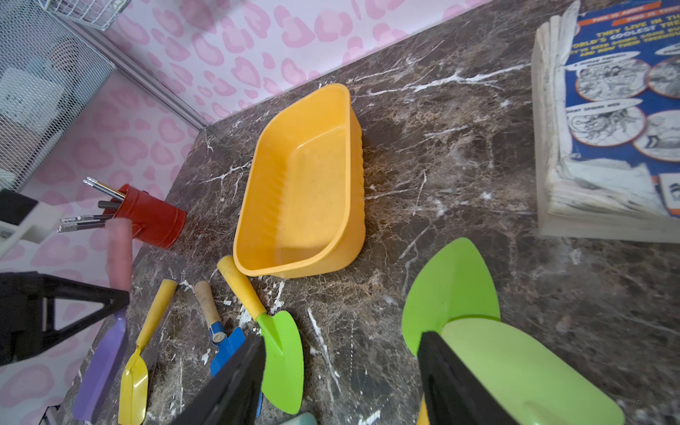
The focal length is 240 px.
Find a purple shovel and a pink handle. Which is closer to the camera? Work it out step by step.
Purple shovel: at (105, 365), depth ≈ 23.6 cm
Pink handle: at (119, 226), depth ≈ 28.3 cm
Comparison: 23.6 < 28.3
Answer: purple shovel
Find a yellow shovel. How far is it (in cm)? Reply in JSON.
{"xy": [135, 374], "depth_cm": 36.5}
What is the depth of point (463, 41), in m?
0.33
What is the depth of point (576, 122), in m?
0.19
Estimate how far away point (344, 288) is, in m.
0.27
